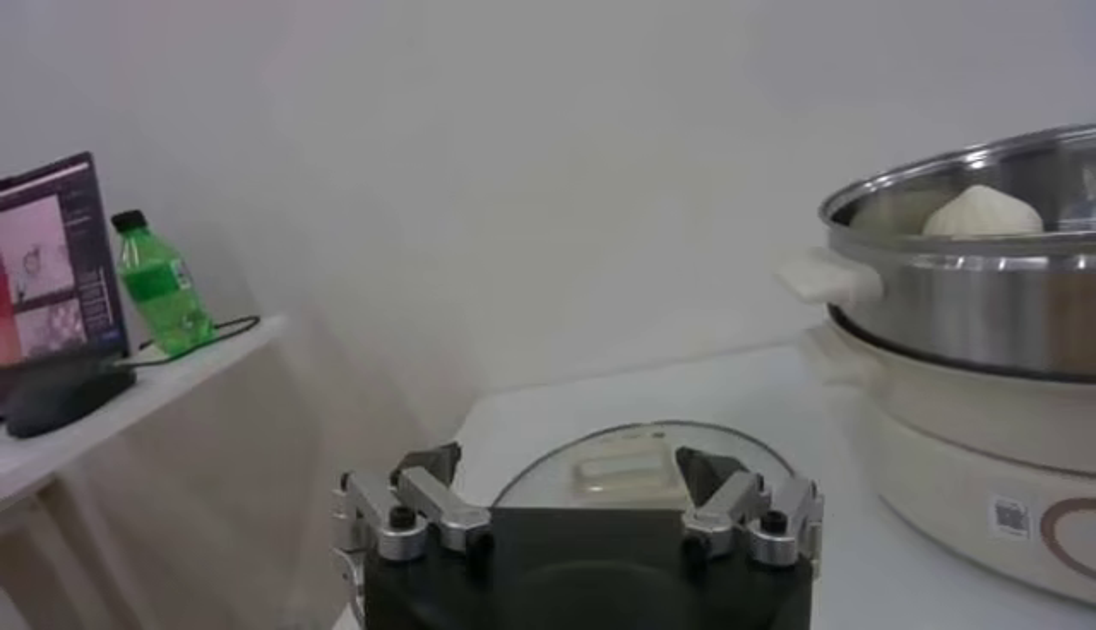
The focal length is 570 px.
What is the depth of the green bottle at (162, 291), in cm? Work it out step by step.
Real size: about 16.3 cm
Edges: (124, 213), (191, 348)
Apparent size = sqrt((191 - 124)^2 + (348 - 213)^2) = 151 px
Distance from the camera = focal length * real size / apparent size = 570 * 16.3 / 151 = 61.5 cm
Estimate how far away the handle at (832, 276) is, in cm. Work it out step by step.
Real size: about 6.9 cm
Edges: (778, 271), (880, 282)
Apparent size = sqrt((880 - 778)^2 + (282 - 271)^2) = 103 px
Distance from the camera = focal length * real size / apparent size = 570 * 6.9 / 103 = 38.2 cm
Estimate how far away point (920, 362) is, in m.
0.32
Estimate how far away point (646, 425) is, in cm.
62.5
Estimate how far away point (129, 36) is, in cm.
75.0
